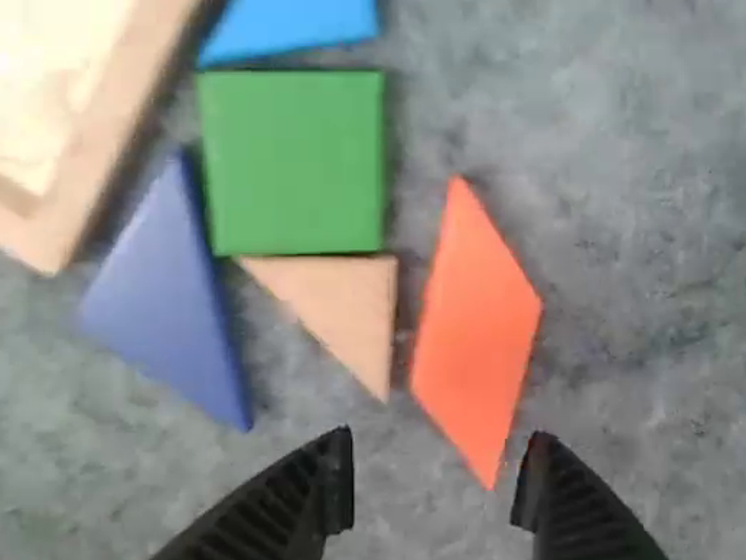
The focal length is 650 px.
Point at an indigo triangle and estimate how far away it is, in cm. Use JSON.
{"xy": [166, 311], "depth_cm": 14.4}
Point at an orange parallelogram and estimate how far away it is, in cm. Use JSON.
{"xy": [472, 348], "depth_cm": 14.6}
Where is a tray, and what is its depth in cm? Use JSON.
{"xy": [16, 159], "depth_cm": 13.7}
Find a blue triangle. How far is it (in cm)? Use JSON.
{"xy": [290, 26], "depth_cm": 12.4}
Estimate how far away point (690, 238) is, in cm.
14.9
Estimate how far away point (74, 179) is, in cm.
13.3
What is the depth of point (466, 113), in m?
0.14
